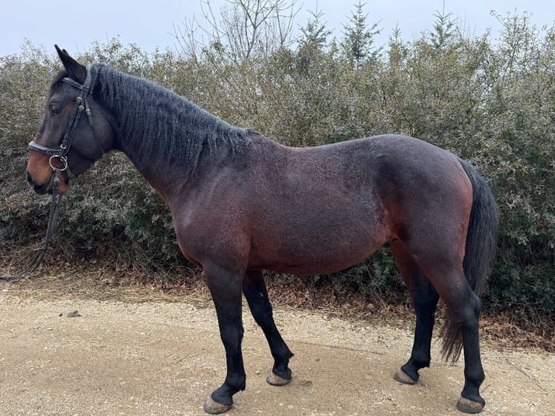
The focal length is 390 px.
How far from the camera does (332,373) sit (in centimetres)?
296

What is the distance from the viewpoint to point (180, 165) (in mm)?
2447

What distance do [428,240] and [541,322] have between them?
8.25ft

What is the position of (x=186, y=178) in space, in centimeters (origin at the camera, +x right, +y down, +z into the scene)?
(-57, -18, 244)

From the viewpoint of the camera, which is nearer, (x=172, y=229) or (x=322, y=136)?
(x=322, y=136)

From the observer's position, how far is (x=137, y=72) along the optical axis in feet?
20.9

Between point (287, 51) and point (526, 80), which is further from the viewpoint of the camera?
point (287, 51)

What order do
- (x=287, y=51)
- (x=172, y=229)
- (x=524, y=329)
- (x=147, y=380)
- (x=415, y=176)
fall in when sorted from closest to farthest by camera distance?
(x=415, y=176)
(x=147, y=380)
(x=524, y=329)
(x=172, y=229)
(x=287, y=51)

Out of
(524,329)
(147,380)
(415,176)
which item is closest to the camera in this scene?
(415,176)

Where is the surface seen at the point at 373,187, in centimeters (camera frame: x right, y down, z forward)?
(59, -13, 236)

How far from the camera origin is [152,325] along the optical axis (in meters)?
4.01

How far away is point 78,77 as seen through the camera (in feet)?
7.87

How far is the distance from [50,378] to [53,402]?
0.37 meters

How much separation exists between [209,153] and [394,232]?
128 centimetres

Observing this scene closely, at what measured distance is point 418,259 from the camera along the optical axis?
236 cm

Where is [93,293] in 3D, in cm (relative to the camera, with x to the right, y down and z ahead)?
(-239, 111, 507)

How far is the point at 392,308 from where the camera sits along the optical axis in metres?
4.35

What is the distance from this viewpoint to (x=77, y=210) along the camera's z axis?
5.47 m

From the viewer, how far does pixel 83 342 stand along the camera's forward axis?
11.5 ft

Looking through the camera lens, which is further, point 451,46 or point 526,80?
point 451,46

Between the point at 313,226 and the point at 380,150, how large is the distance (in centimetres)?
64

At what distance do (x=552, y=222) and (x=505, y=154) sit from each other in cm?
75

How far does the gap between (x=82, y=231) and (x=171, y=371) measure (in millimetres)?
3531
